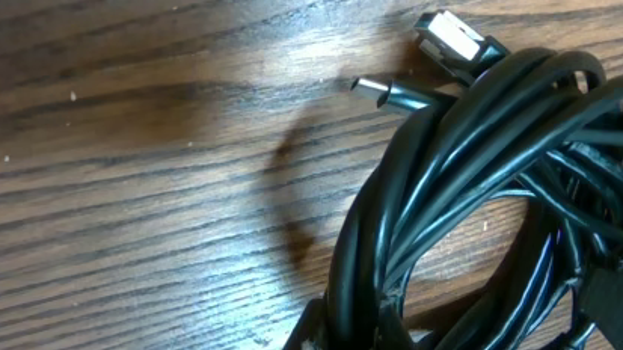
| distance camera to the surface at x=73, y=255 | 12.3 centimeters |
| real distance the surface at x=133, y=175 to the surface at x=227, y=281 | 3.7 centimeters |
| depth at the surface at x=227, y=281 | 13.5 centimeters |
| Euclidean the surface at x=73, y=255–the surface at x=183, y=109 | 4.4 centimeters |
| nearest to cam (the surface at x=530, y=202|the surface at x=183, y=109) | the surface at x=183, y=109 |
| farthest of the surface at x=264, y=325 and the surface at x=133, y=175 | the surface at x=264, y=325 |
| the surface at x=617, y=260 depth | 13.2 centimeters |
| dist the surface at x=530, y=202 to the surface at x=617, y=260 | 2.9 centimeters |
